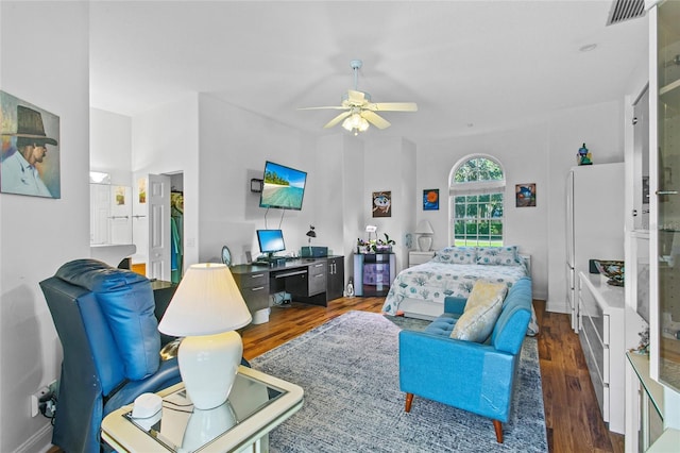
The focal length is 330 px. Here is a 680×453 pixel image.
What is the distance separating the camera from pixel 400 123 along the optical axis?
5316 mm

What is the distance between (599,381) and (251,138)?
4577 millimetres

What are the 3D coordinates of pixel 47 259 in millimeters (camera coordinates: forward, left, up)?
(1971, 1751, -200)

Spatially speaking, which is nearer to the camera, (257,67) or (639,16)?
(639,16)

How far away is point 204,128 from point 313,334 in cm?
284

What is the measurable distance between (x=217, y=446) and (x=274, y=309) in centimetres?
388

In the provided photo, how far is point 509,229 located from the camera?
18.8ft

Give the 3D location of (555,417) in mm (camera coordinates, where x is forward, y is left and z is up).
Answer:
(2178, -1423, -1261)

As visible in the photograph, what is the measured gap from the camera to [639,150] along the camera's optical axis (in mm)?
2201

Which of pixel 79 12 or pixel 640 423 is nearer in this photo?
pixel 640 423

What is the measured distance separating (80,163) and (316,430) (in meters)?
2.38

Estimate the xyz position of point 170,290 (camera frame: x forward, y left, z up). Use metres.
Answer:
(2.97, 1.53, -0.58)

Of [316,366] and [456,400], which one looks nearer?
[456,400]

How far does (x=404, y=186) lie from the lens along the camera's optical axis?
612cm

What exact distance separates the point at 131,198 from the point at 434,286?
173 inches

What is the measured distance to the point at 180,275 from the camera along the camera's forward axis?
4605mm

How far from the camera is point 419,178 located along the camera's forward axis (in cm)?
660

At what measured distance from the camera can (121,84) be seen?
371 centimetres

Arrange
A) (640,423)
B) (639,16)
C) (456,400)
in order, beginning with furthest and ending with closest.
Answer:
(639,16) → (456,400) → (640,423)

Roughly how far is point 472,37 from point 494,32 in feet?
0.56

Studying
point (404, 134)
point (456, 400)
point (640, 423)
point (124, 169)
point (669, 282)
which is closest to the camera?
point (669, 282)

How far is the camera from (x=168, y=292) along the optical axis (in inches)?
116

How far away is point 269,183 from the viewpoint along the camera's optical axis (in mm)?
4613
